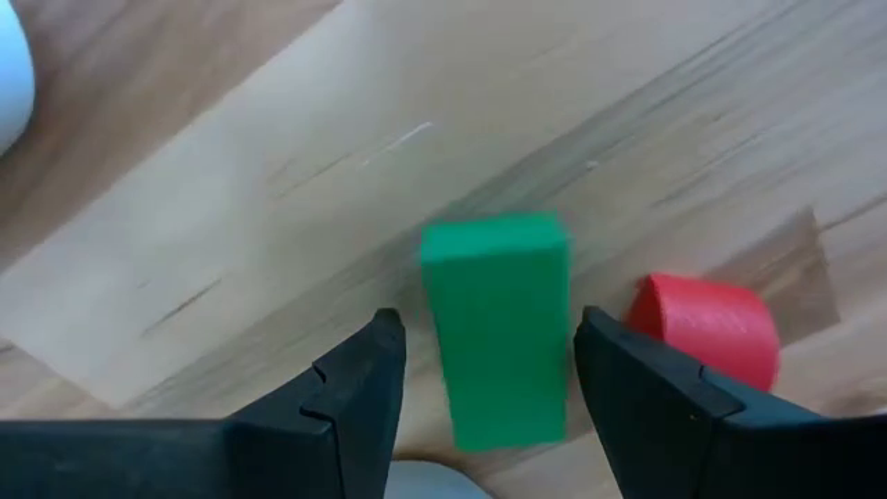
Is the red cylinder positioned to the left or right of the gripper in this frame?
=> right
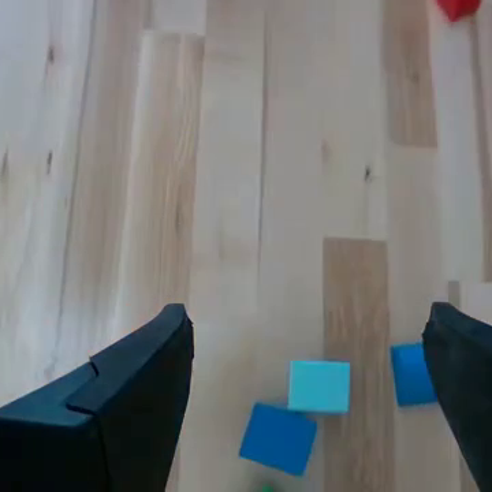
Is the light teal block at (319,376) positioned to the left or right of the gripper in this frame?
=> right
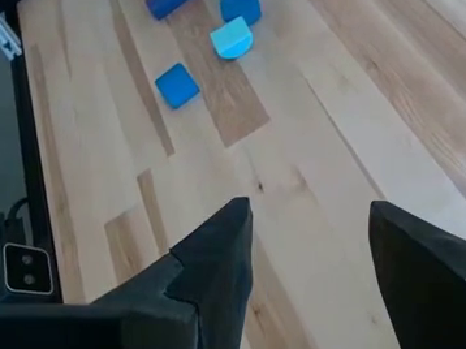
Is the dark blue block at (241,0) positioned to the left or right of the gripper in this frame?
=> left
